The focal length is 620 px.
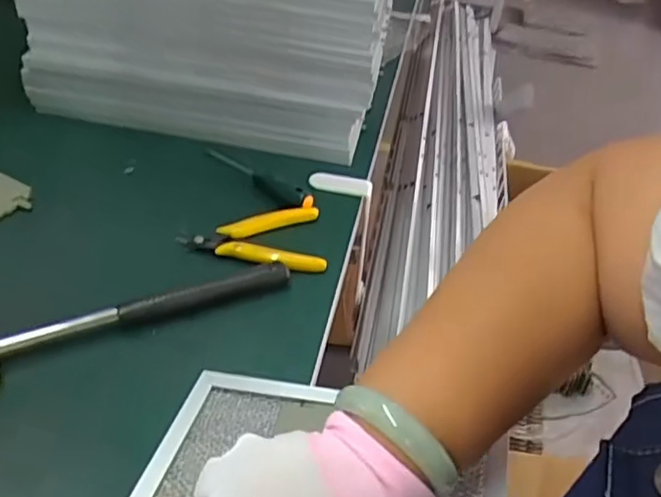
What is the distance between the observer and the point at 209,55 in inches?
23.46

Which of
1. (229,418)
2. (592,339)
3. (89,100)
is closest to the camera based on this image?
(592,339)

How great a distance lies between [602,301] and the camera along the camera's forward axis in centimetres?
30.6

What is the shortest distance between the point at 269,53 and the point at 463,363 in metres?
0.39

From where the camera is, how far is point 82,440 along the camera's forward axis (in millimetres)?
397

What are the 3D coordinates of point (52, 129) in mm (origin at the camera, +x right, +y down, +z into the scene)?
(-302, -129, 703)

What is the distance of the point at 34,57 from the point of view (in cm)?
63.8

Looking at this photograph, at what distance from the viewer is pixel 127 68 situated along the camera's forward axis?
62.9 cm

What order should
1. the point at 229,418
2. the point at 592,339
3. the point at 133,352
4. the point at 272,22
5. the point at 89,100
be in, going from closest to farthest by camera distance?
1. the point at 592,339
2. the point at 229,418
3. the point at 133,352
4. the point at 272,22
5. the point at 89,100

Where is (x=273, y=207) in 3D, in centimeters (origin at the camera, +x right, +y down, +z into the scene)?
(-5.2, -3.7, 58.2)

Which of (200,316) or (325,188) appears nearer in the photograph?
(200,316)

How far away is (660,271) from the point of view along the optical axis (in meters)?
0.24

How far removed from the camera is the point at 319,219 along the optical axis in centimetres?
57.4

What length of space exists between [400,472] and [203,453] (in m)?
0.15

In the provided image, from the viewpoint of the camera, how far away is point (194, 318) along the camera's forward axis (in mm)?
470

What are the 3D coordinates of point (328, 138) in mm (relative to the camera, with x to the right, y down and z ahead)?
(-2, -110, 634)

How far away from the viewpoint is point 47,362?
43.0 cm

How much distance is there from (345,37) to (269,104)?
101 millimetres

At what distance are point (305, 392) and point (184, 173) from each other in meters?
0.34

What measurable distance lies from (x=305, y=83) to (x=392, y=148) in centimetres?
41.0

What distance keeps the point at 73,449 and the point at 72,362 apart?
65 mm

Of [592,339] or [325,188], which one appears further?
[325,188]

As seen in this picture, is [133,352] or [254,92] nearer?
[133,352]
